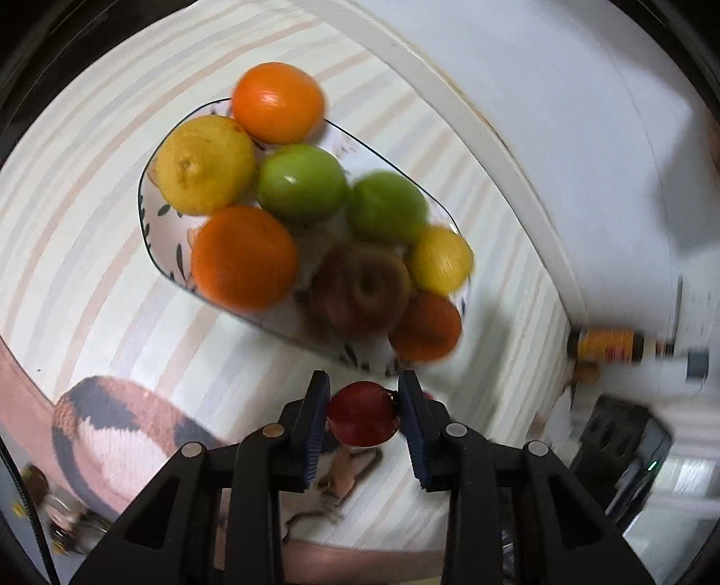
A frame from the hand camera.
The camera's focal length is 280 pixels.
From the camera, how far is point column 541, row 224?

Roughly 0.328 meters.

is point column 435, row 79 behind point column 396, row 294 depth-wise

Yes

How much is the distance from point column 541, row 224 to point column 285, row 244?

I get 0.365 meters.

Depth estimate for point column 439, row 273, please.

0.194 meters, roughly.

Please report the distance between the lens and point column 285, row 244.

0.142 meters from the camera.

How far away from the viewer does point column 507, row 472 sit?

Estimated at 0.061 meters.

